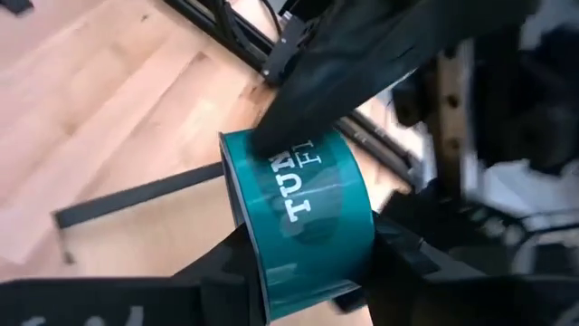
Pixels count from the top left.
Q: Compute the depth of the point at (152, 251) in camera coordinates. I need it in mm. Just the number.
A: 209
Q: Roughly how far is the point at (389, 198) from the point at (401, 59) in the actual scene in mm? Just the number.
A: 100
Q: What's the length of the vector from the point at (190, 245) to the point at (127, 102) in mm? Just the number.
A: 256
